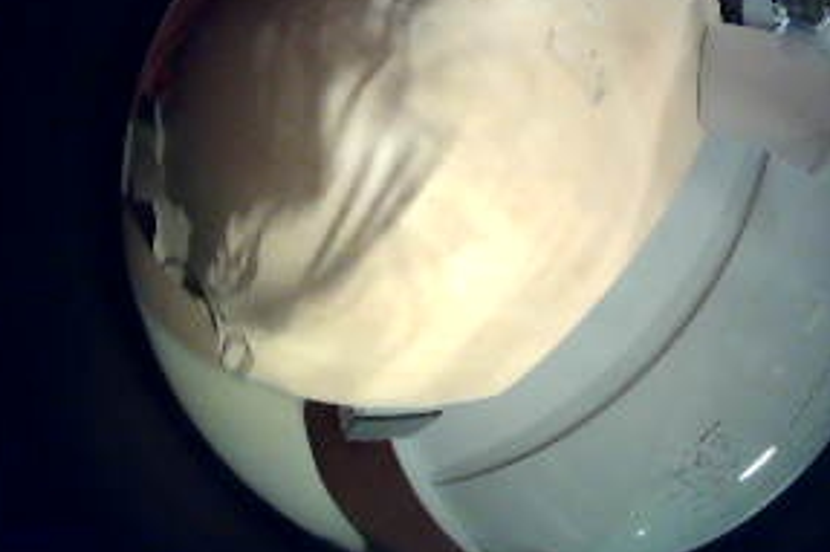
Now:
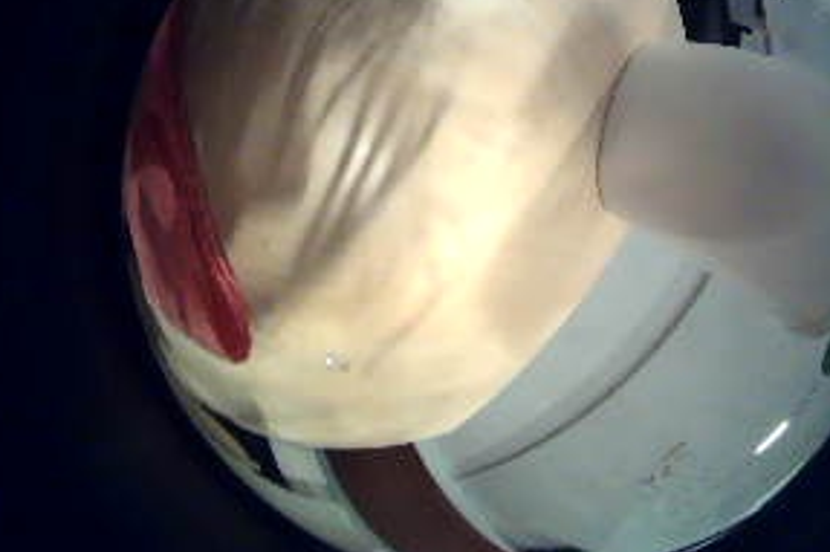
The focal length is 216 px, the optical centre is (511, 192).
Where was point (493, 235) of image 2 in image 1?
[674, 61]
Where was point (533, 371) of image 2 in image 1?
[555, 356]
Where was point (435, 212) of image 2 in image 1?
[667, 26]
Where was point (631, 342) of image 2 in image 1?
[663, 318]
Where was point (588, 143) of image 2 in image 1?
[696, 51]
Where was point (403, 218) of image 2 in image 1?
[661, 17]
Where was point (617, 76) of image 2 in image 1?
[702, 30]
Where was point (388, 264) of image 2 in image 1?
[653, 32]
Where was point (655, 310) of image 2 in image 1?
[685, 285]
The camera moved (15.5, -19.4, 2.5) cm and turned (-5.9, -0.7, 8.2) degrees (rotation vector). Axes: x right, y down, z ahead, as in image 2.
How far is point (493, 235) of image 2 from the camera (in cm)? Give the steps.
Same point in image 1: (674, 61)
Lens distortion: too large to triangulate
Depth ≈ 12.0 cm
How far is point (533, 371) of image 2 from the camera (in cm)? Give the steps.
Same point in image 1: (555, 356)
Lens distortion: too large to triangulate
Depth ≈ 66.8 cm
